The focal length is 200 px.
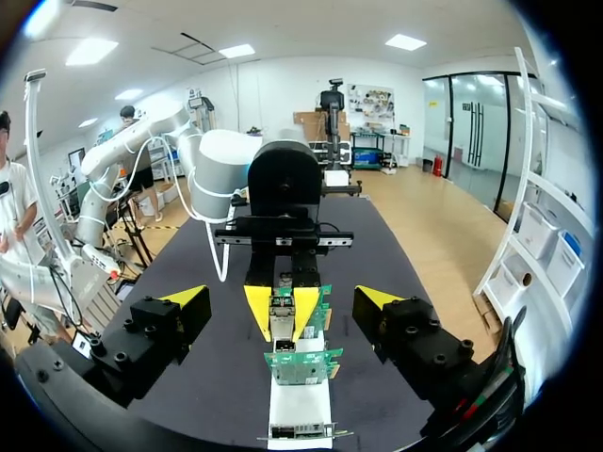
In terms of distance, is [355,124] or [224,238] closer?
[224,238]

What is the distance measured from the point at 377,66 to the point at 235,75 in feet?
9.59

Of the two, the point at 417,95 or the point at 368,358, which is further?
the point at 417,95

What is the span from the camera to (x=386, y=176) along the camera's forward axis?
126.38 inches

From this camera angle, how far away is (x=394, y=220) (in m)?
1.93

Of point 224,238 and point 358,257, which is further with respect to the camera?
point 358,257

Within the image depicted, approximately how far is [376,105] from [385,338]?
4.40 metres

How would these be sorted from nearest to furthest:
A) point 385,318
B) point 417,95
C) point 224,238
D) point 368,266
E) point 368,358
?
point 385,318 → point 224,238 → point 368,358 → point 368,266 → point 417,95

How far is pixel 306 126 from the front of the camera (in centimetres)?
328.6

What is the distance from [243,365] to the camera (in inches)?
9.31

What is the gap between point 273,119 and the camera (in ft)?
11.65

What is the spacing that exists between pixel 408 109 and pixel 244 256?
15.123ft

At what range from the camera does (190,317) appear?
7.8 cm

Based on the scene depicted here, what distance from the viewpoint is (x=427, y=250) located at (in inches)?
57.31

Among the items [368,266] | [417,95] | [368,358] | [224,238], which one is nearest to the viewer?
[224,238]

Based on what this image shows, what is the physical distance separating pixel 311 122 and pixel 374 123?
4.641ft

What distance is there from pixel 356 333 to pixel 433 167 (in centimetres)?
447.5

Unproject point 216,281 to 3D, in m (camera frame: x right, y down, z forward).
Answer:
(-0.163, 0.137, 0.409)

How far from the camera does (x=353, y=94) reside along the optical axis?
3.25 m

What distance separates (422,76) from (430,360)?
204.75 inches

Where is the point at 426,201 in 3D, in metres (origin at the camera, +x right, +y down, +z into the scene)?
(1.894, -0.259, 2.274)

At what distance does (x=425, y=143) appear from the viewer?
140.91 inches

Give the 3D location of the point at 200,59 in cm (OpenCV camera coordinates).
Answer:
(-170.0, -306.3, 258.6)
